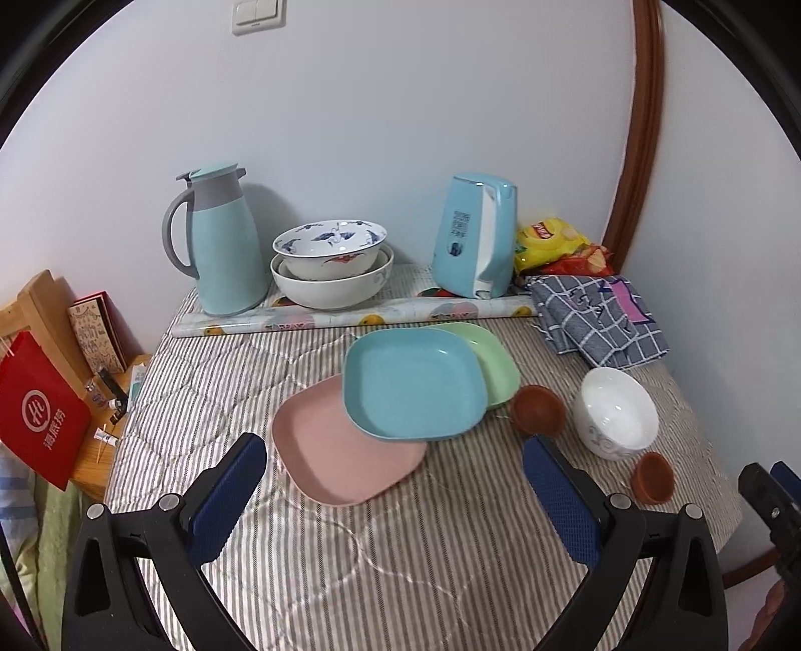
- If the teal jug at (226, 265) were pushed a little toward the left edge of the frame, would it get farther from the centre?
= yes
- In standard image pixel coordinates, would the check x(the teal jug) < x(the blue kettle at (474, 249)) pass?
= yes
